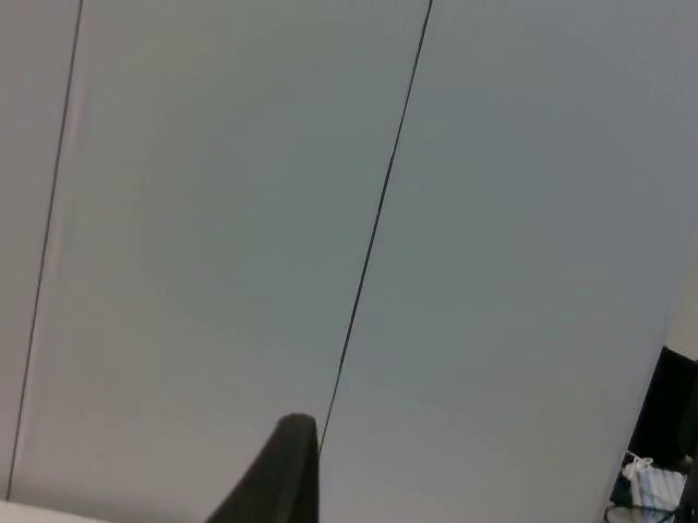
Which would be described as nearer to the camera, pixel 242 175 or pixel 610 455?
pixel 242 175

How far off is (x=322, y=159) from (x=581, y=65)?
332mm

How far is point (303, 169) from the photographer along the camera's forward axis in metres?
0.823

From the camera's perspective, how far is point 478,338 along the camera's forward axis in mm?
877

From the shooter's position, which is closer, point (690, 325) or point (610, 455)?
point (610, 455)

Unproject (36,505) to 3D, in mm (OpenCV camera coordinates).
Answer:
(-428, 310, 923)

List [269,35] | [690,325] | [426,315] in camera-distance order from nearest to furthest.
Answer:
[269,35]
[426,315]
[690,325]

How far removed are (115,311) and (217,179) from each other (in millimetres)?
220

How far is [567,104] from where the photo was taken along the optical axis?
0.816 metres

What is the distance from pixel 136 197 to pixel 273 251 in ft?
0.591

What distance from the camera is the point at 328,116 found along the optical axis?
0.810 metres

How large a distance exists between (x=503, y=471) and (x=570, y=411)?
0.124 metres

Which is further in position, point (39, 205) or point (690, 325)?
point (690, 325)

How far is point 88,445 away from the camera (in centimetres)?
90.7

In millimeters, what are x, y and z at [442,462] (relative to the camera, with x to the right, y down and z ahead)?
(130, 251, 917)

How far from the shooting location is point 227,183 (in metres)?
0.826

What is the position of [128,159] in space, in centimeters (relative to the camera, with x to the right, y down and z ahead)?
(-26.9, -14.8, 81.9)

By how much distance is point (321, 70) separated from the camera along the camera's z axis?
79.9 centimetres

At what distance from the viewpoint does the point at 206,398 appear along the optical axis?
0.891 meters

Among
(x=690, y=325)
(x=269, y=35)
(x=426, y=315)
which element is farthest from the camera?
(x=690, y=325)

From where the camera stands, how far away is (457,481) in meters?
0.924

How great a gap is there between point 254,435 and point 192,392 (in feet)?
0.334

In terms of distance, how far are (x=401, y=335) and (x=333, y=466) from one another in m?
0.210
